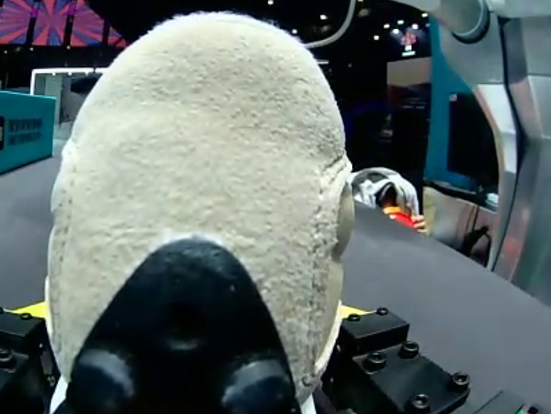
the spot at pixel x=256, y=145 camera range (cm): 5.6
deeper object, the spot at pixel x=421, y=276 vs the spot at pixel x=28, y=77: spot at pixel x=28, y=77
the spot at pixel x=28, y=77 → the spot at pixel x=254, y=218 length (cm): 574.8
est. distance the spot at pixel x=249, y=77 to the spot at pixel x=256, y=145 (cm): 1.4
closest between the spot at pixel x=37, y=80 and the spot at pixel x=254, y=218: spot at pixel x=254, y=218
